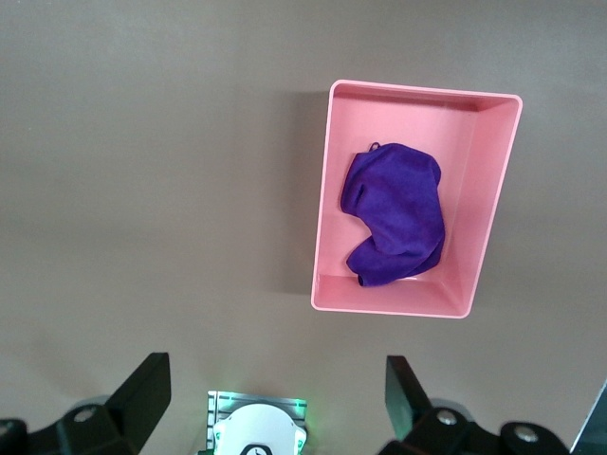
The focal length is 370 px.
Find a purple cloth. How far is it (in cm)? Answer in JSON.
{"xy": [393, 179], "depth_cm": 56.8}
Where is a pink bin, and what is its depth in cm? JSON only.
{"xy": [467, 128], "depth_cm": 56.3}
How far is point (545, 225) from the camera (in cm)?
61.6
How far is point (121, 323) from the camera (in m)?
0.677
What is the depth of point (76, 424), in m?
0.100
